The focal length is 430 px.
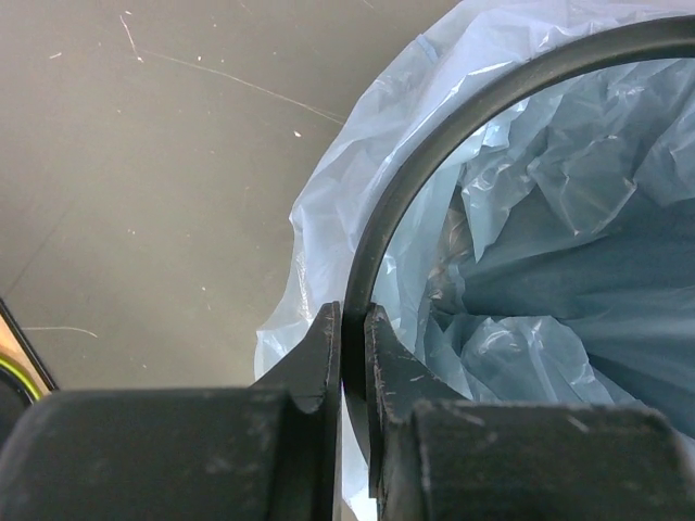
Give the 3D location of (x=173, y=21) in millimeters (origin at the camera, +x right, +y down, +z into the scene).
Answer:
(-156, -208, 363)

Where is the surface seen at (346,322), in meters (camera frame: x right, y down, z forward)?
(-0.002, 0.019, 0.134)

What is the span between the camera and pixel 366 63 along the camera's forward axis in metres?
0.357

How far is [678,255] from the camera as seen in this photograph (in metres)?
0.222

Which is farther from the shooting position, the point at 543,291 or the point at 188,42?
the point at 188,42

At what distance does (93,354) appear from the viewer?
428mm

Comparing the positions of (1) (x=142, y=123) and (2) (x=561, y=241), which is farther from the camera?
(1) (x=142, y=123)

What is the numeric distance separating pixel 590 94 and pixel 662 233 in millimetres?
107

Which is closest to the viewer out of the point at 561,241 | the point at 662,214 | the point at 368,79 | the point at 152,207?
the point at 662,214

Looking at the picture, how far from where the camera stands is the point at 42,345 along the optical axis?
431mm

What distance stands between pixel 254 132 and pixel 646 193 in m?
0.298

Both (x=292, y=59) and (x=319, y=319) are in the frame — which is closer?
(x=319, y=319)

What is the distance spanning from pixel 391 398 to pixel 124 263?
0.406m

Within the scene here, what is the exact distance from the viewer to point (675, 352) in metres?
0.204

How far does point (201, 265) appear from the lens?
40.2cm

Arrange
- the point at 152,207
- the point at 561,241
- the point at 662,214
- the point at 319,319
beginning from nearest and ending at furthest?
the point at 319,319 < the point at 662,214 < the point at 561,241 < the point at 152,207

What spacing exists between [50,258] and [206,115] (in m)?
0.214

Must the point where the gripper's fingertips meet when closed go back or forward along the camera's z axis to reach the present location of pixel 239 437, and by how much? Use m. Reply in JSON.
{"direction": "back", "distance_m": 0.114}

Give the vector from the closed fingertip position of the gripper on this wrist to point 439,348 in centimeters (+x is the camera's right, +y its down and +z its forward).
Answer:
(5.5, 3.8, 12.6)

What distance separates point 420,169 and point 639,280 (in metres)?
0.178

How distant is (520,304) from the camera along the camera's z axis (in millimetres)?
296

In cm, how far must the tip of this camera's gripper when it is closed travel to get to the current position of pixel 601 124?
16.5

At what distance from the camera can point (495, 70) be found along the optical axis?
0.397 ft

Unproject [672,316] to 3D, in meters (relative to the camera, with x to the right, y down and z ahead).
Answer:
(0.158, 0.027, 0.207)

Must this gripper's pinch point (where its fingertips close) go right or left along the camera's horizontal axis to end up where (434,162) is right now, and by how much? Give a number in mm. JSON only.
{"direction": "right", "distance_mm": 23}

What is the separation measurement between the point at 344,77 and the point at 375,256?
27.7cm

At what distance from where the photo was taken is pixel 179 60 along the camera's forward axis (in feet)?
1.210
